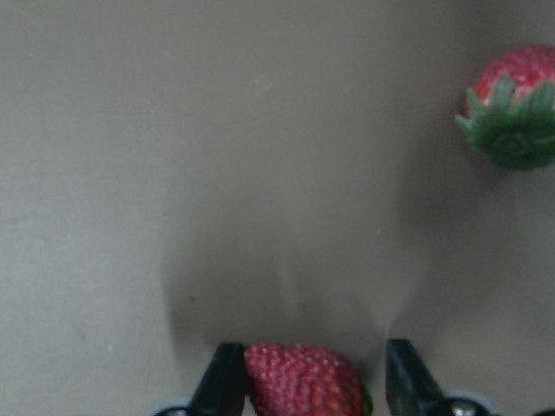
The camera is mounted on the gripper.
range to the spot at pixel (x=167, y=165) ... 133 mm
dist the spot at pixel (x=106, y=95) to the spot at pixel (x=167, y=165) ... 25 mm
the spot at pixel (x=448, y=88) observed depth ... 138 mm
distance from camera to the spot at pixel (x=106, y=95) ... 127 mm
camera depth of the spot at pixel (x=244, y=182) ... 137 mm
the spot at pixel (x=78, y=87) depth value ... 126 mm
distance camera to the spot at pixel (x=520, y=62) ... 118 mm
